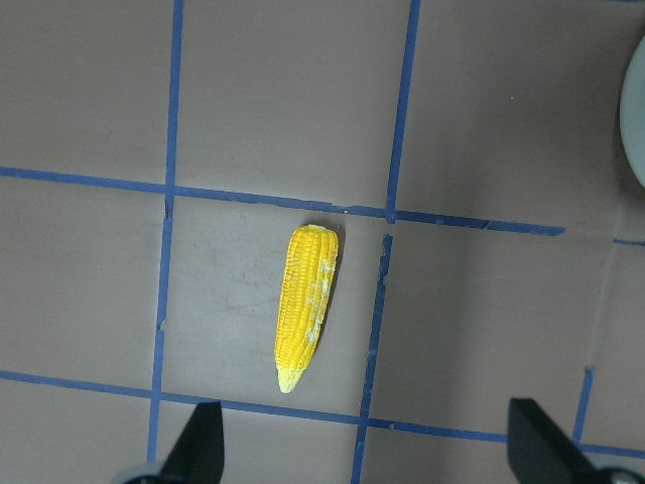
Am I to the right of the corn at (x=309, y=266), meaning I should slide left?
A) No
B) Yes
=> B) Yes
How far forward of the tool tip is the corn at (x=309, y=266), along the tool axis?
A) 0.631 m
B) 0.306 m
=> B) 0.306 m
